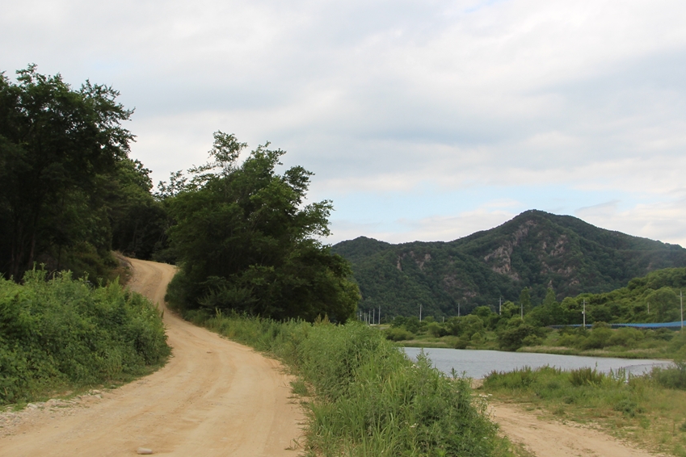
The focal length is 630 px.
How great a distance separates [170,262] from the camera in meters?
70.1

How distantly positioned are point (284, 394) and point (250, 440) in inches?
195

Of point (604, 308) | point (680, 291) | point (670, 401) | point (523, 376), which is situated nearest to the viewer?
point (670, 401)

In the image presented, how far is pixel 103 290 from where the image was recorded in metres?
17.3

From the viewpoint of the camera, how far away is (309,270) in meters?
41.6

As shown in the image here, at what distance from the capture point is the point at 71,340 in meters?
13.0

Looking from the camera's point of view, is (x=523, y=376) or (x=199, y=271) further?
(x=199, y=271)

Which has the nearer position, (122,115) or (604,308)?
(122,115)

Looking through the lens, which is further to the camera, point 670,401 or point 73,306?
point 670,401

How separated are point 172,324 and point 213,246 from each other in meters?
7.88

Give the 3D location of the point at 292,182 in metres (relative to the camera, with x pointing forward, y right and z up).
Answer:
(45.12, -3.71, 3.31)

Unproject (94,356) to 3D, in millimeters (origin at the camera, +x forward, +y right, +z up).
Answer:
(13474, -5374, -2752)

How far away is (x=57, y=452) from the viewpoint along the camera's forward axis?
715 cm

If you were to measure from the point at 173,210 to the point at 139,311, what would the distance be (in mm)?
24016

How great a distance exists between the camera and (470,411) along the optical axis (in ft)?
25.6

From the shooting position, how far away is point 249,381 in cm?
1563

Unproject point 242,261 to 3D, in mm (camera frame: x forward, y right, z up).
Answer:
(41656, -6687, -2143)

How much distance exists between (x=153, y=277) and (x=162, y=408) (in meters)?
44.0

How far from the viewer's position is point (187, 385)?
46.4 ft

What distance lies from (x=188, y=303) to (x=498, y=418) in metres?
28.5

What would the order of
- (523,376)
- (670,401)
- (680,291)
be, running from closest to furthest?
(670,401)
(523,376)
(680,291)

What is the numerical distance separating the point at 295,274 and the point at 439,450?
3465 cm

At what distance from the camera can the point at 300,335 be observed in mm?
21204
